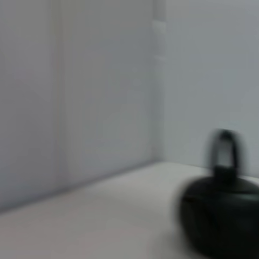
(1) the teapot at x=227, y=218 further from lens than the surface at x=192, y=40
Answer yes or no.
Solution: No.
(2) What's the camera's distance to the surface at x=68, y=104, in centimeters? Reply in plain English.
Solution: Looking through the camera, the surface at x=68, y=104 is about 63.7 centimeters away.
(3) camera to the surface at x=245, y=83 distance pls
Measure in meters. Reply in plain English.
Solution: Measured from the camera, the surface at x=245, y=83 is 0.835 meters away.
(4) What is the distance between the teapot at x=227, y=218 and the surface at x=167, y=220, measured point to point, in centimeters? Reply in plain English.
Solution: Measured in 3D, the distance from the teapot at x=227, y=218 to the surface at x=167, y=220 is 16.0 centimeters.
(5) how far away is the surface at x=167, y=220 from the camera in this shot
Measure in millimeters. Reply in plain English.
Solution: In camera coordinates, the surface at x=167, y=220 has a depth of 524 millimeters.
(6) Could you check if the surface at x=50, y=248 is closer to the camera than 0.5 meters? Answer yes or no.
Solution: Yes.
